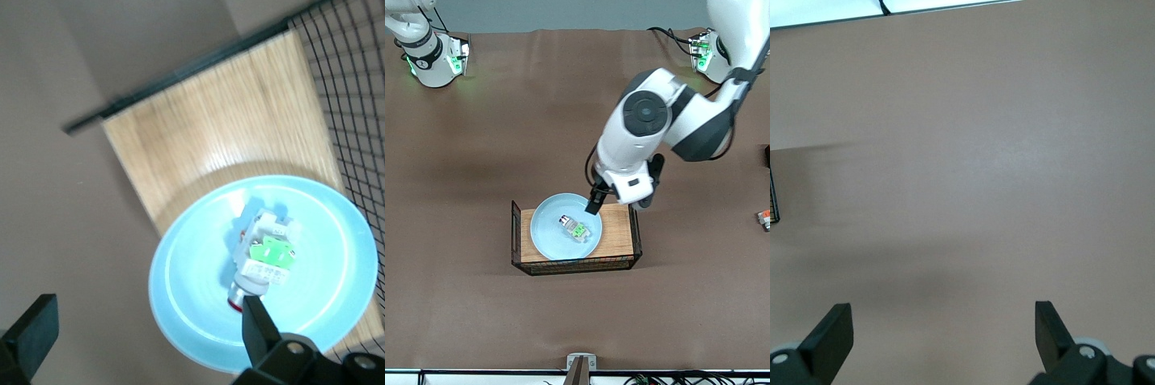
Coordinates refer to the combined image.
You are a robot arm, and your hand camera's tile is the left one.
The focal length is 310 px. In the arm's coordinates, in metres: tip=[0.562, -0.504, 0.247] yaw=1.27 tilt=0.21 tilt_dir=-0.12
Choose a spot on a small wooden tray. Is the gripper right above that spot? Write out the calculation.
Small wooden tray: pixel (217, 118)
Where the gripper would land: (154, 186)
Offset right in the picture ~ 0.051 m
Offset up in the picture ~ 0.093 m
Picture right, in the arm's axes = (cos(yaw), sin(yaw)) = (cos(1.27), sin(1.27)) = (0.296, 0.955)
Picture up, in the arm's axes = (-sin(yaw), cos(yaw)) = (-0.955, 0.296)
Move = offset right * picture right + offset up * picture up = 0.051 * (0.296, 0.955) + 0.093 * (-0.955, 0.296) = (-0.074, 0.076) m
Target = tip + move = (0.562, -0.504) + (-0.074, 0.076) = (0.488, -0.428) m
Distance to move = sqrt((-0.074)**2 + 0.076**2) = 0.106 m
Lined up (within 0.02 m)? 0.106 >= 0.02, so no
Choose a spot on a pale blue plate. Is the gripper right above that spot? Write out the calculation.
Pale blue plate: pixel (332, 268)
Where the gripper would land: (154, 186)
Offset right in the picture ~ 0.154 m
Offset up in the picture ~ -0.033 m
Picture right, in the arm's axes = (cos(yaw), sin(yaw)) = (cos(1.27), sin(1.27)) = (0.296, 0.955)
Picture up, in the arm's axes = (-sin(yaw), cos(yaw)) = (-0.955, 0.296)
Move = offset right * picture right + offset up * picture up = 0.154 * (0.296, 0.955) + (-0.033) * (-0.955, 0.296) = (0.077, 0.137) m
Target = tip + move = (0.562, -0.504) + (0.077, 0.137) = (0.639, -0.367) m
Distance to move = sqrt(0.077**2 + 0.137**2) = 0.157 m
Lined up (within 0.02 m)? 0.157 >= 0.02, so no
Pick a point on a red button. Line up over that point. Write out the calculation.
Red button: pixel (261, 260)
Where the gripper would land: (154, 186)
Offset right in the picture ~ 0.081 m
Offset up in the picture ~ -0.007 m
Picture right, in the arm's axes = (cos(yaw), sin(yaw)) = (cos(1.27), sin(1.27)) = (0.296, 0.955)
Picture up, in the arm's axes = (-sin(yaw), cos(yaw)) = (-0.955, 0.296)
Move = offset right * picture right + offset up * picture up = 0.081 * (0.296, 0.955) + (-0.007) * (-0.955, 0.296) = (0.031, 0.075) m
Target = tip + move = (0.562, -0.504) + (0.031, 0.075) = (0.593, -0.429) m
Distance to move = sqrt(0.031**2 + 0.075**2) = 0.081 m
Lined up before the move (within 0.02 m)? 0.081 >= 0.02, so no
